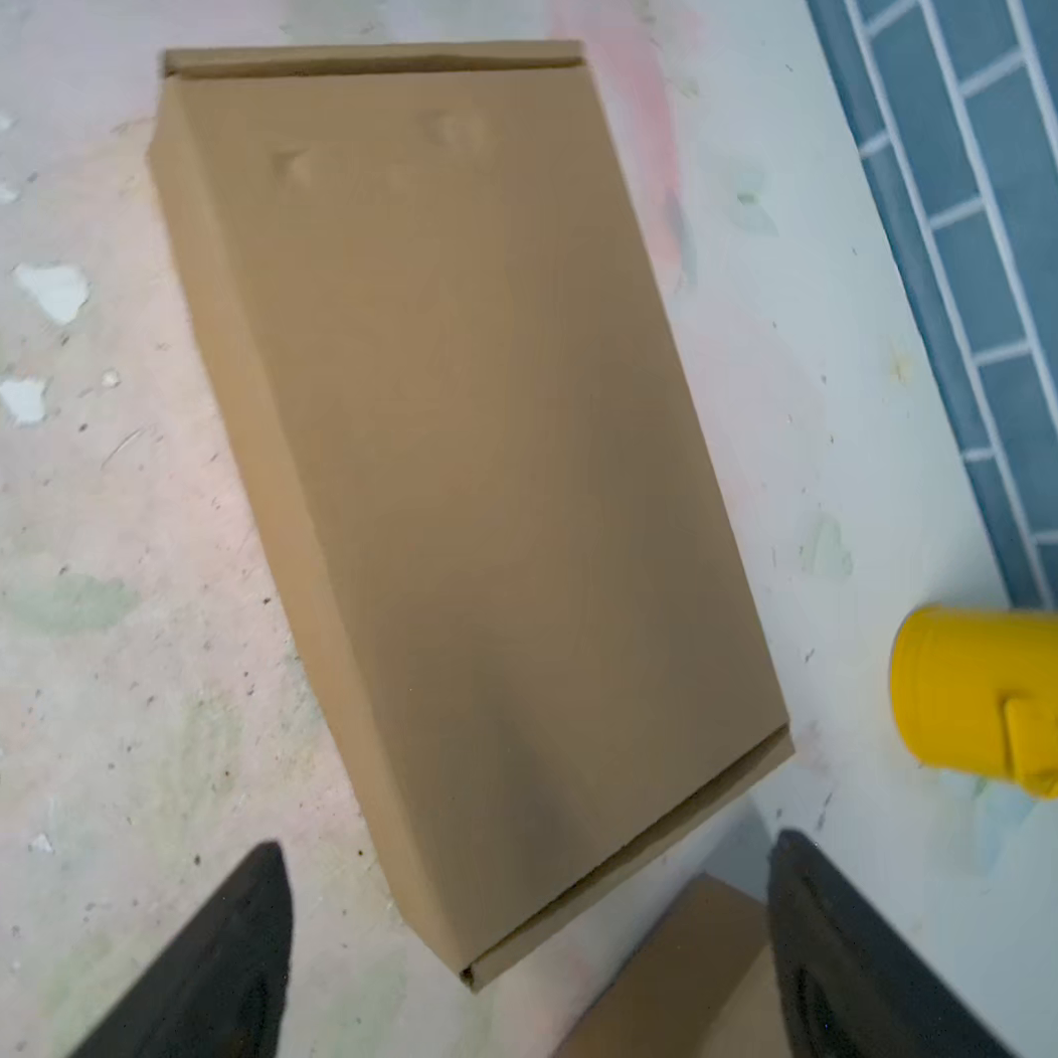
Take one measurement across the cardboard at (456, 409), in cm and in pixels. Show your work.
True span ~ 28.1 cm
Opposite edges: (343, 48), (608, 888)
Span in the image = sqrt((608 - 343)**2 + (888 - 48)**2) = 881 px
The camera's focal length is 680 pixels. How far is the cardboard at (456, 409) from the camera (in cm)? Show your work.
Depth = focal length * true span / span in the image = 680 * 28.1 / 881 = 21.7 cm
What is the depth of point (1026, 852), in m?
0.455
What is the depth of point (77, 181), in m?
0.233
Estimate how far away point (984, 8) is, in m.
0.402
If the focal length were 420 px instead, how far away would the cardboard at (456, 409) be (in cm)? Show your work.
Depth = focal length * true span / span in the image = 420 * 28.1 / 881 = 13.4 cm
